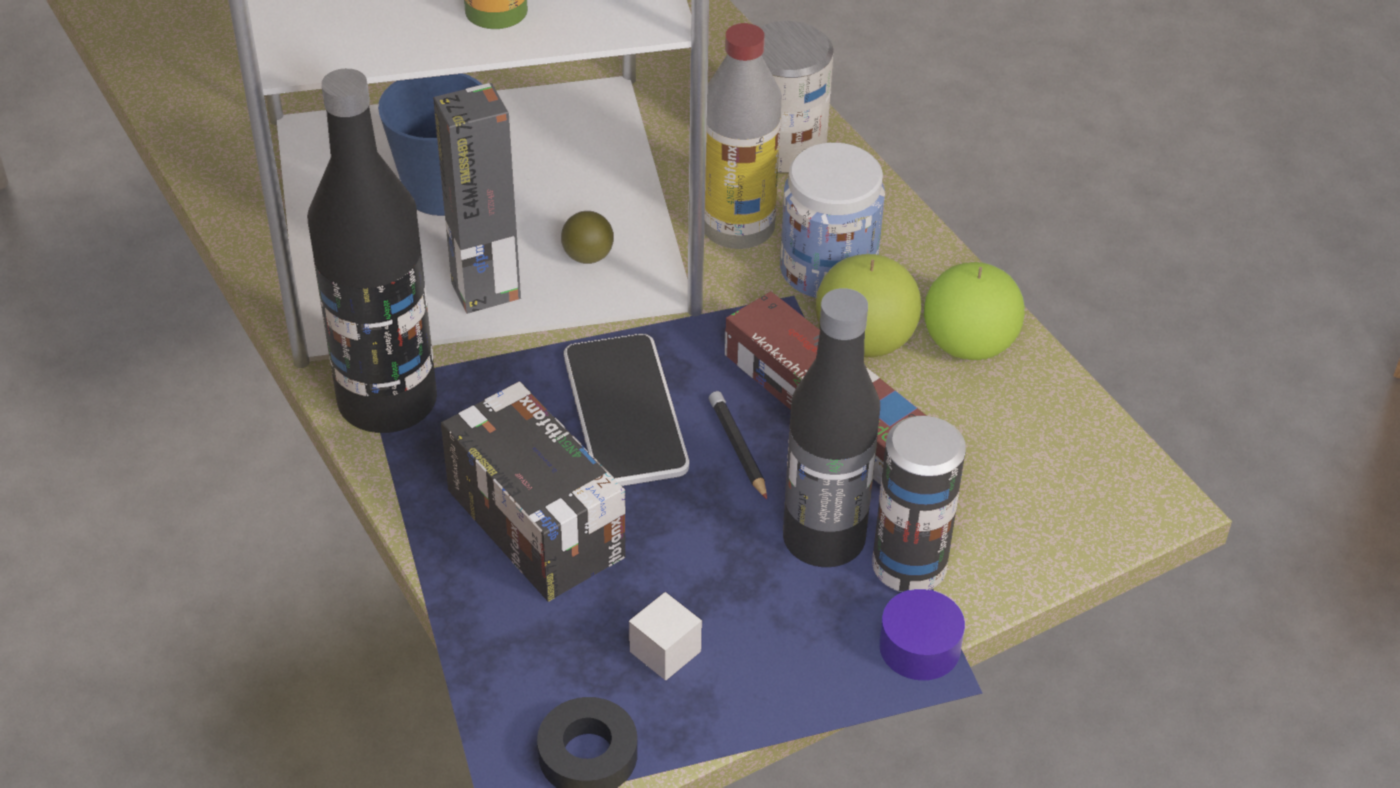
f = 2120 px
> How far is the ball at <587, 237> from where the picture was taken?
The photo places the ball at <587, 237> at a depth of 1.68m.
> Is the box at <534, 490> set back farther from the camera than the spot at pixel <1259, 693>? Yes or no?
No
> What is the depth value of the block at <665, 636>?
The depth of the block at <665, 636> is 1.42m.
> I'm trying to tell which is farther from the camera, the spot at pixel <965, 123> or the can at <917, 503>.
Between the spot at pixel <965, 123> and the can at <917, 503>, the object deeper in the scene is the spot at pixel <965, 123>.
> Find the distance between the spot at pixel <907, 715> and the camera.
As far as I can tell, the spot at pixel <907, 715> is 2.35m from the camera.
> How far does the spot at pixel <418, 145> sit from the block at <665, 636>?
Going straight from the block at <665, 636> to the spot at pixel <418, 145> covers 0.49m.
